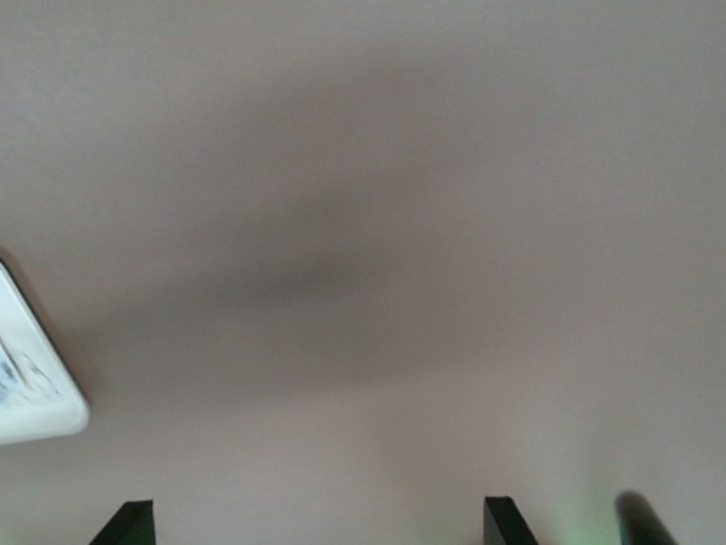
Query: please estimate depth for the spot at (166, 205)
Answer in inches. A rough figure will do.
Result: 18 in
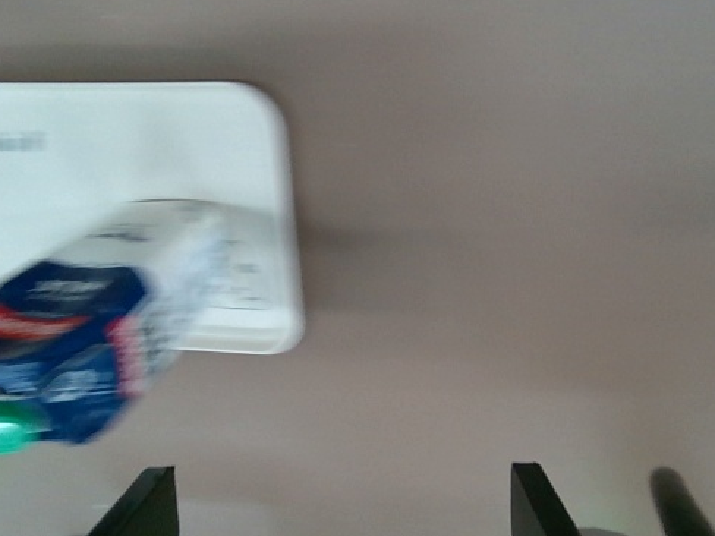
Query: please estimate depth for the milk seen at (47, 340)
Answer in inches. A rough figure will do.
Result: 10 in
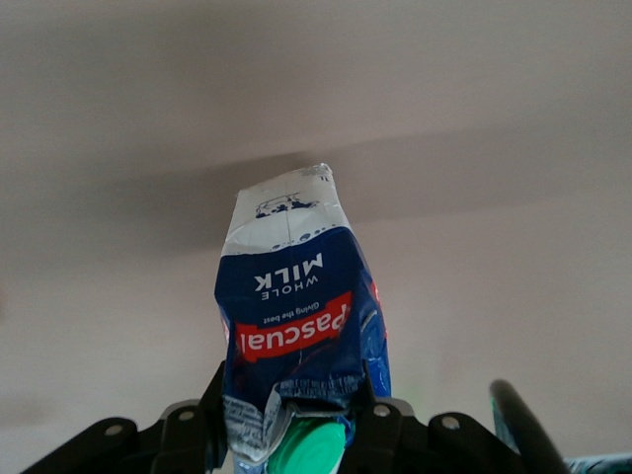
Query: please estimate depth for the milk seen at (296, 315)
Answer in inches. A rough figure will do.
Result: 6 in
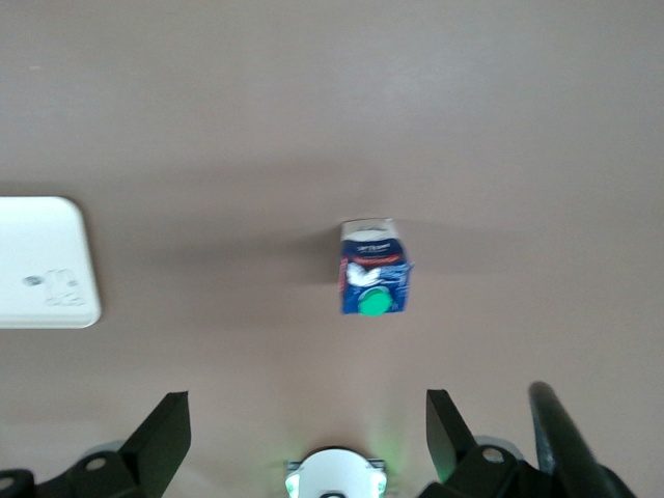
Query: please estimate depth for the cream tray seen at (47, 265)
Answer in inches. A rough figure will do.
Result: 25 in
